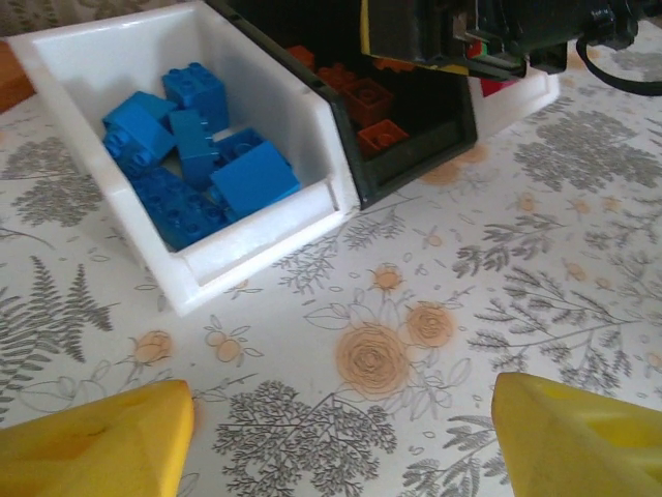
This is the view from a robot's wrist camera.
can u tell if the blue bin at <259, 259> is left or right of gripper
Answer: left
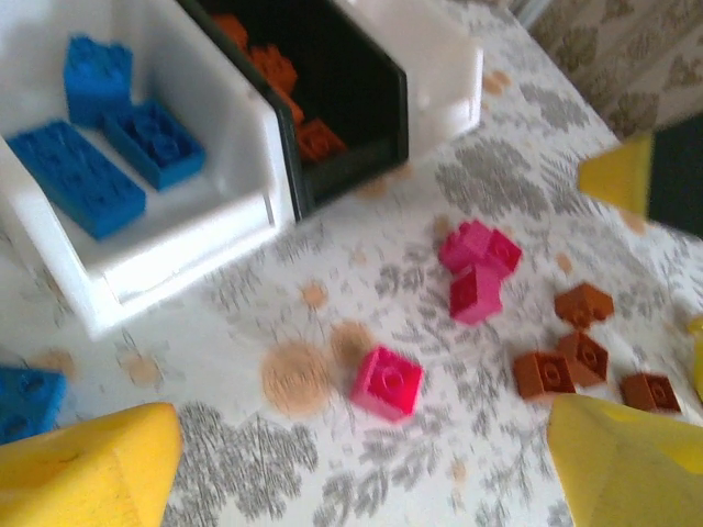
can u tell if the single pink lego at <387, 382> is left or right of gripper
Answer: right
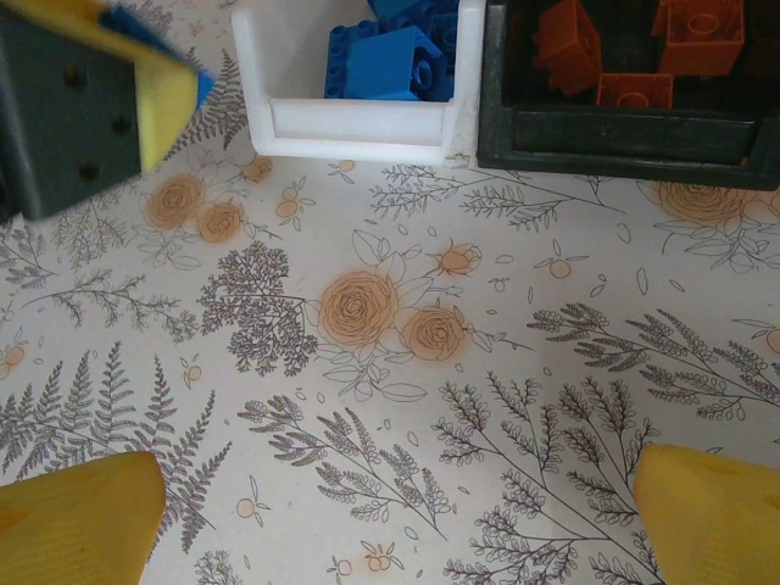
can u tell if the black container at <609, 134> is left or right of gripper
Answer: right
